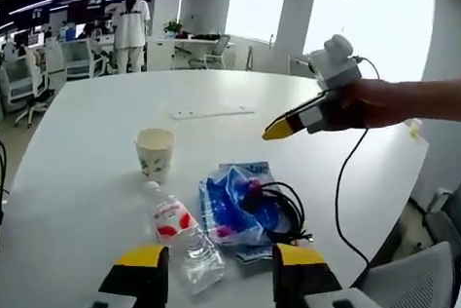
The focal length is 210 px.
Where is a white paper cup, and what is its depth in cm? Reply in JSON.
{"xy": [155, 141], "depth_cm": 35.4}
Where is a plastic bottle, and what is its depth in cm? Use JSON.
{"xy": [196, 260], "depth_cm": 24.0}
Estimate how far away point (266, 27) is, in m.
3.116
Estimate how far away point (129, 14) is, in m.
1.952
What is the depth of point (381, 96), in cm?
21.1
